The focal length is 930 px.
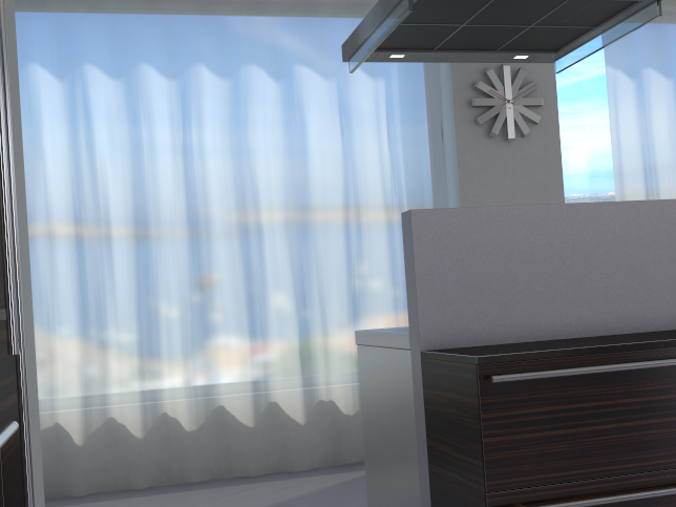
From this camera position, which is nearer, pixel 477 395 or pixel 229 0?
pixel 477 395

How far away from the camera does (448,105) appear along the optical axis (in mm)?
6157

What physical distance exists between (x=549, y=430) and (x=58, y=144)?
394 cm

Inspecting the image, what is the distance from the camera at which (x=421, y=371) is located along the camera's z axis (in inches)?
114

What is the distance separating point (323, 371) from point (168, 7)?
2.41m

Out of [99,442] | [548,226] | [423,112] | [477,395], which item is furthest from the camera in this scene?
[423,112]

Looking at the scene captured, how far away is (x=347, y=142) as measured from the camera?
5.97 m

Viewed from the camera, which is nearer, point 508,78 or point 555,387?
point 555,387

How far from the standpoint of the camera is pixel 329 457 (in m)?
5.84

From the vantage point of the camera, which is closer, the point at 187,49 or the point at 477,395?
the point at 477,395

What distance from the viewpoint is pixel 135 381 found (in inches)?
218

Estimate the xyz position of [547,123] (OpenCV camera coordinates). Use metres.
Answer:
(1.40, -0.87, 6.22)

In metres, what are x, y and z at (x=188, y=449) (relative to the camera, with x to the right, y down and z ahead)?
(-0.89, 1.18, 5.57)

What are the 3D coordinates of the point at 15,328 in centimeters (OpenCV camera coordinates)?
(-59, 14, 174)

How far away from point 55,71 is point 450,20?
116 inches

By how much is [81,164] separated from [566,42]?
3.02 metres

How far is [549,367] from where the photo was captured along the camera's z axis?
2.50m

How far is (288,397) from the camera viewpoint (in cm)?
575

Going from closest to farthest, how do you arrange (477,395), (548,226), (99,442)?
(477,395), (548,226), (99,442)

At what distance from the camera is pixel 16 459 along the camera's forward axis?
2033 mm

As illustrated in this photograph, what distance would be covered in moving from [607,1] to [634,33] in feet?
11.1

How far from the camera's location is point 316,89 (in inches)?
234

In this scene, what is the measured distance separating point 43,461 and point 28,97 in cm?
213
